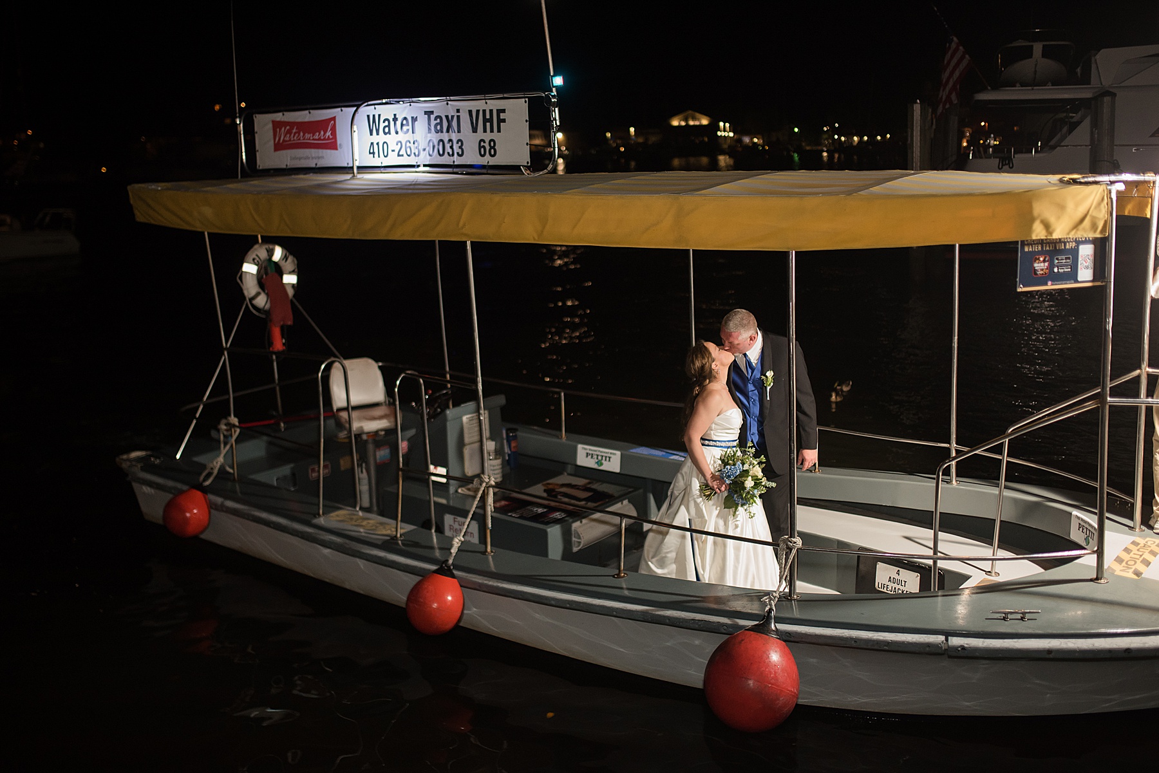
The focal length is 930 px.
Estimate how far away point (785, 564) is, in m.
4.633
